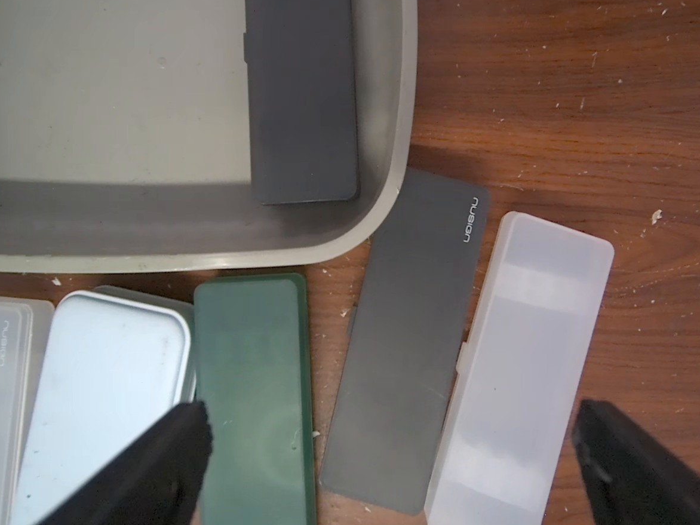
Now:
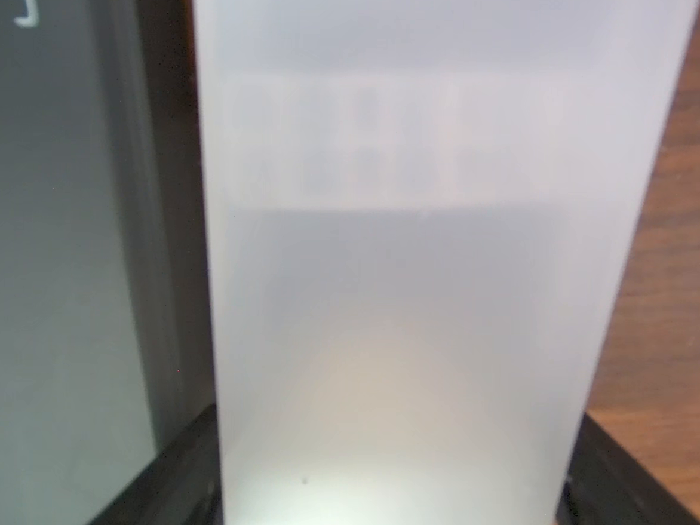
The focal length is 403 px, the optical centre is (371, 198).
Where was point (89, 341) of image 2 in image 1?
[443, 332]
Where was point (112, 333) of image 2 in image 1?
[452, 331]
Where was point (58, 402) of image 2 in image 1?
[425, 351]
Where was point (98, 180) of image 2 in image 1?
[461, 287]
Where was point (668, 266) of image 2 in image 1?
[605, 356]
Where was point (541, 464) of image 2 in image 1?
[568, 403]
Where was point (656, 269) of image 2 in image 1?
[601, 356]
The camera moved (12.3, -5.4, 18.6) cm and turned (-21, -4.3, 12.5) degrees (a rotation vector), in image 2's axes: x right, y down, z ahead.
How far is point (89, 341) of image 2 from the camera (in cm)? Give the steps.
Same point in image 1: (443, 332)
Lens distortion: small, but non-square pixels can throw off triangulation
Depth by eye ≈ 7.3 cm
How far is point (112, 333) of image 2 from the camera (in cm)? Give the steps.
Same point in image 1: (452, 331)
Lens distortion: small, but non-square pixels can throw off triangulation
Depth by eye ≈ 7.2 cm
